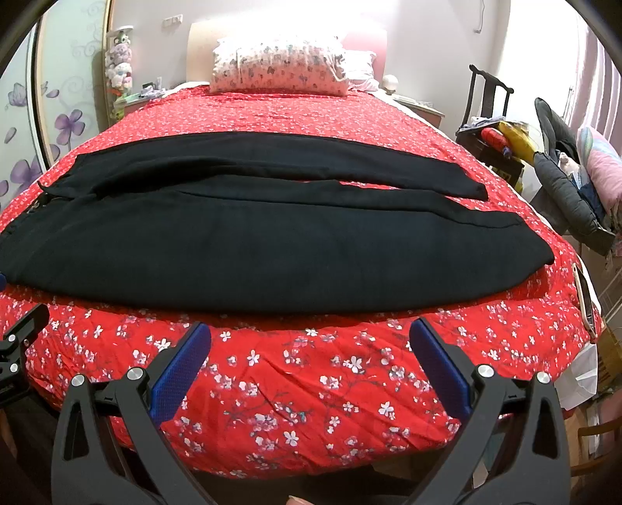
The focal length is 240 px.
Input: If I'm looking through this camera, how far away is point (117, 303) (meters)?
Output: 0.141
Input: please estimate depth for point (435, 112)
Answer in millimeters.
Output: 1426
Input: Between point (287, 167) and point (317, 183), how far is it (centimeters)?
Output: 6.2
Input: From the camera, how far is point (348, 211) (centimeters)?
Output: 25.7
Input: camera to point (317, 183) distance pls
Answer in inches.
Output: 11.5
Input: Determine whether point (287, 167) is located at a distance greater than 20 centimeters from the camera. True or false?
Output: true
